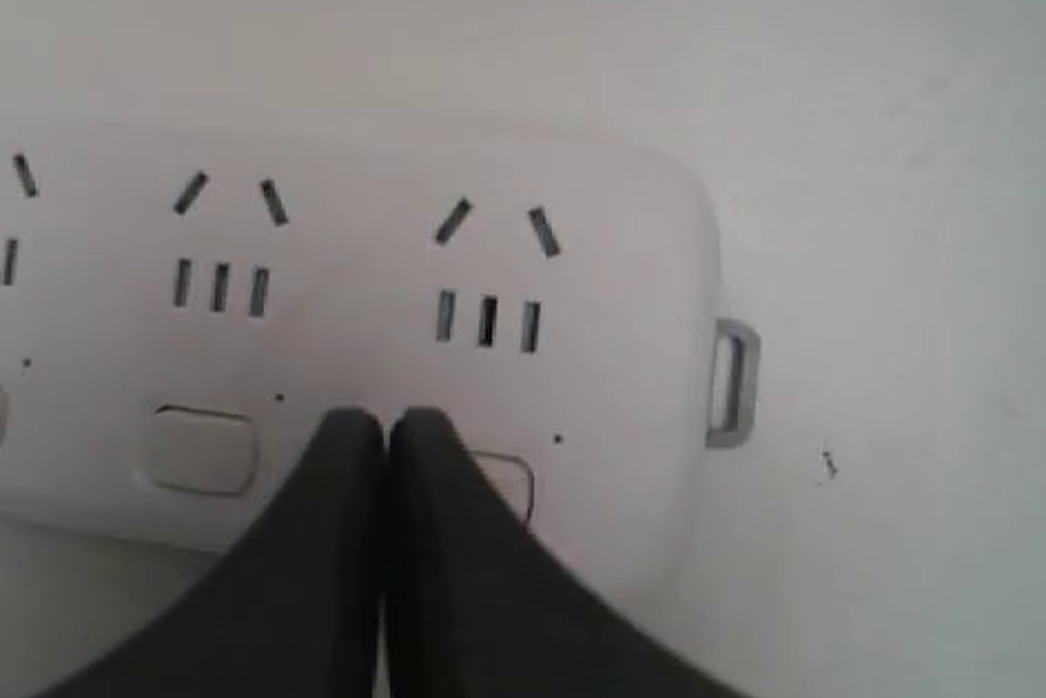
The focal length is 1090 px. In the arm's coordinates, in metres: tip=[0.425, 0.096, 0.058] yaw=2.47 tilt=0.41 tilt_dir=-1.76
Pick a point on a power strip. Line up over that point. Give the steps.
Power strip: at (45, 313)
Where the gripper would land: (441, 456)
Error right in the image ≈ -0.057 m
Error up in the image ≈ 0.021 m
Image right, in the arm's axes = (cos(yaw), sin(yaw)) = (cos(2.47), sin(2.47)) = (-0.783, 0.622)
Image up, in the arm's axes = (-sin(yaw), cos(yaw)) = (-0.622, -0.783)
Move = error right * image right + error up * image up = -0.057 * (-0.783, 0.622) + 0.021 * (-0.622, -0.783) = (0.032, -0.052) m
Goal = tip + move = (0.425, 0.096) + (0.032, -0.052) = (0.457, 0.044) m
Distance to move = sqrt(0.032^2 + (-0.052)^2) = 0.061 m
Already lined up (within 0.02 m)? 0.061 >= 0.02, so no
